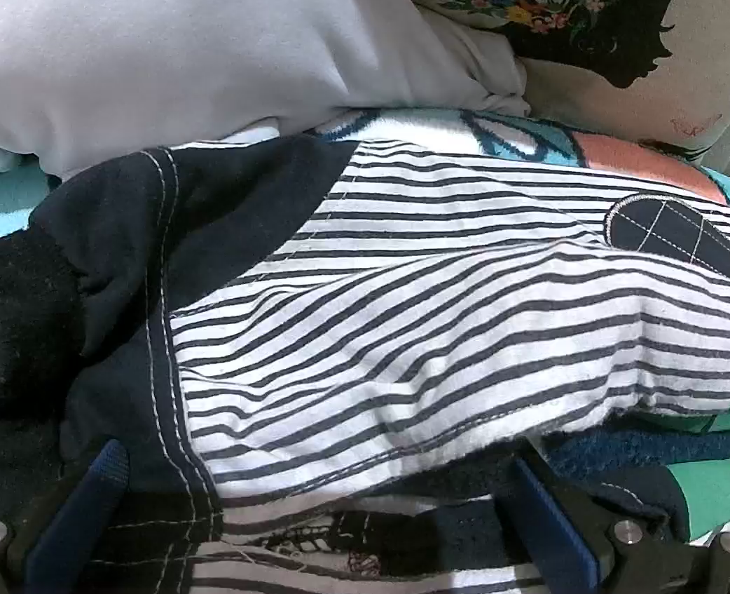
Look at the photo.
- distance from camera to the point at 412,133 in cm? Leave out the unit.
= 19.7
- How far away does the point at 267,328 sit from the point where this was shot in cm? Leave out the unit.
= 11.4
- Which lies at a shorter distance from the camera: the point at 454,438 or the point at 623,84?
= point at 454,438
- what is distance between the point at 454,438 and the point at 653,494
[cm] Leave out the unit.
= 7.4
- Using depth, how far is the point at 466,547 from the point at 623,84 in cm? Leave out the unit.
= 23.7
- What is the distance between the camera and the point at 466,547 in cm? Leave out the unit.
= 8.8
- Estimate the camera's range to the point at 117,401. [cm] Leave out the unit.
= 9.5
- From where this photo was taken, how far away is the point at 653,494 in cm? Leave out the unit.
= 9.5
